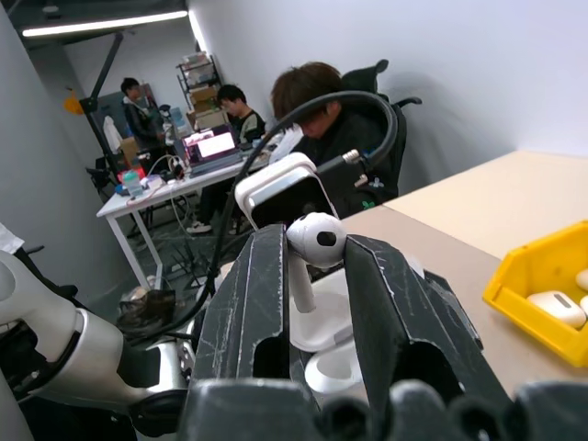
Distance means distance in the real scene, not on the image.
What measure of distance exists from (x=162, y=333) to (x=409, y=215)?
561 millimetres

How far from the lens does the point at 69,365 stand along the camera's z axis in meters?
0.26

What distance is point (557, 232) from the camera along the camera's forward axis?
387mm

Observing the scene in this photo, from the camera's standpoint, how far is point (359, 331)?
0.08m

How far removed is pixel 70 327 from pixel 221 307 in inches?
10.11

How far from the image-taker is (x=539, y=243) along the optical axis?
0.38 metres

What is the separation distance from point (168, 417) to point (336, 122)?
998 millimetres

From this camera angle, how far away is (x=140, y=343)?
345 millimetres

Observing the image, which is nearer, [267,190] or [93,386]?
[267,190]

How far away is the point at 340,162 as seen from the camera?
8.15 inches

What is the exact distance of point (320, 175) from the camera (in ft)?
0.67

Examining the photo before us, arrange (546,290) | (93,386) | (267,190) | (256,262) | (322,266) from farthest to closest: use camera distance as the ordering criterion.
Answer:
1. (546,290)
2. (93,386)
3. (267,190)
4. (322,266)
5. (256,262)

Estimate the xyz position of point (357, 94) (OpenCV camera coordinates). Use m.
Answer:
(0.046, -0.083, 0.242)

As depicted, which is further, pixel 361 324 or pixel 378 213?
pixel 378 213

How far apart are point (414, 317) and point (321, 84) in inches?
42.56

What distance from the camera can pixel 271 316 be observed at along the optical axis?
0.06 meters

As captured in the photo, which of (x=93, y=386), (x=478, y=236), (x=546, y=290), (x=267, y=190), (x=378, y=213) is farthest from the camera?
(x=378, y=213)

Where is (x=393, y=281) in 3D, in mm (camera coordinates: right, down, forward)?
(20, 12, 70)

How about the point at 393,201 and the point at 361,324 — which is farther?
the point at 393,201

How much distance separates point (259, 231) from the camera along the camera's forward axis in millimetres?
90

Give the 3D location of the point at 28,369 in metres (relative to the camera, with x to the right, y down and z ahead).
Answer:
(-0.175, 0.101, 0.242)

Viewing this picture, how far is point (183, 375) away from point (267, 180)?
0.749 feet

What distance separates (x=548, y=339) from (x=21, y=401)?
0.43 meters
